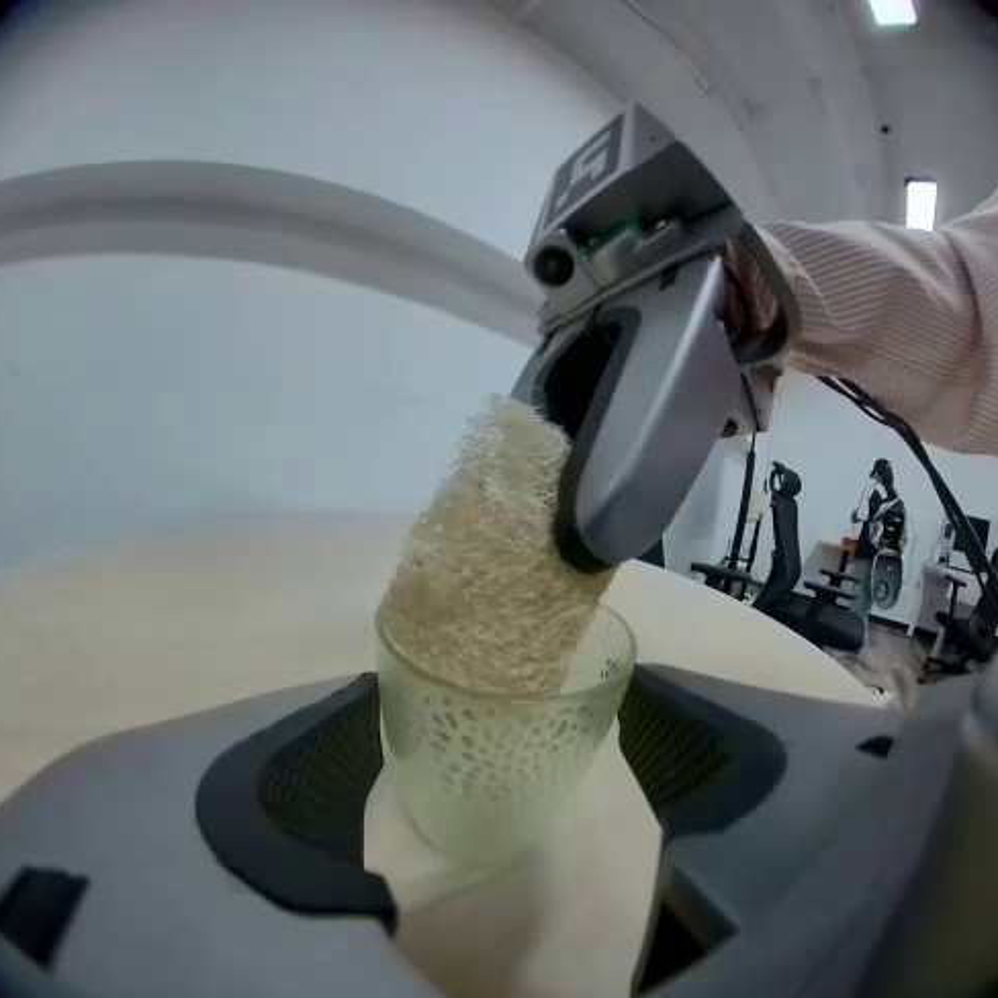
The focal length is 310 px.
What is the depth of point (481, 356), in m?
0.78
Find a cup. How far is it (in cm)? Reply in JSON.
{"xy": [485, 769], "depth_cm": 4.8}
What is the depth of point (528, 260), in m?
0.13
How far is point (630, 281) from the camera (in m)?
0.11
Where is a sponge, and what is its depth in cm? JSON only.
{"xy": [485, 606], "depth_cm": 8.5}
